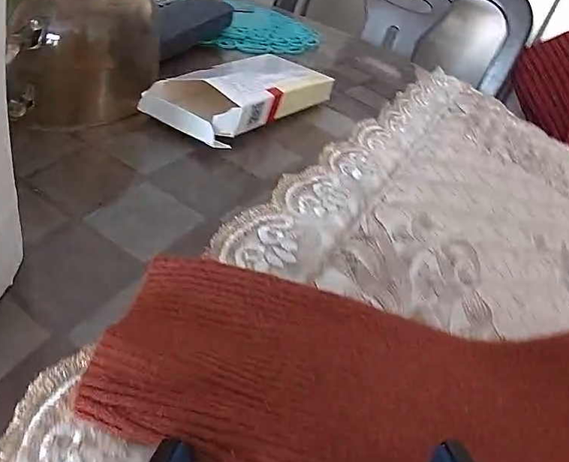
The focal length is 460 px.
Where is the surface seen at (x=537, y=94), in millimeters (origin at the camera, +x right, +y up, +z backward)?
(408, 246, -665)

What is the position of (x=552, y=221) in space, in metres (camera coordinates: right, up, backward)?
(0.192, 0.015, -0.296)

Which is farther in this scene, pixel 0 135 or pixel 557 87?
pixel 557 87

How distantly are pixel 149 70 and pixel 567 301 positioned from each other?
266mm

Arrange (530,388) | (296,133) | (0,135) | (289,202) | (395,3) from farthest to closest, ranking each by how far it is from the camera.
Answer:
(395,3)
(296,133)
(289,202)
(530,388)
(0,135)

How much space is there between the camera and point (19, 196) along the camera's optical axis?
0.176 metres

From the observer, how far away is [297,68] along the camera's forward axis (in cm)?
31.4

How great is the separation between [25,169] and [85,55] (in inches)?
2.53

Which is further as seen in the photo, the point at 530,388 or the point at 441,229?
the point at 441,229

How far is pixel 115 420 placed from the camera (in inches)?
4.18

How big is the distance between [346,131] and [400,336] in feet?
0.608

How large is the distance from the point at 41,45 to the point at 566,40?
749 mm

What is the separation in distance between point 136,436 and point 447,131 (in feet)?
1.068

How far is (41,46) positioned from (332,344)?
195 mm

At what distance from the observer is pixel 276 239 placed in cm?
18.6

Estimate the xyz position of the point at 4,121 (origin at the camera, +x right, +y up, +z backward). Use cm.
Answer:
(-8.4, 3.7, -12.0)

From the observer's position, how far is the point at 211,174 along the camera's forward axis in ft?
0.726

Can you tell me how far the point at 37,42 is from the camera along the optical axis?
192mm

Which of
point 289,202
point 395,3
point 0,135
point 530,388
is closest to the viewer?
point 0,135

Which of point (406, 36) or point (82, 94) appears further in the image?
point (406, 36)

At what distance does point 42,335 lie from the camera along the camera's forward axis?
5.13 inches

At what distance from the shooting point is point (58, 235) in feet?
0.541

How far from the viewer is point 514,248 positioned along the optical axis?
24.5 centimetres
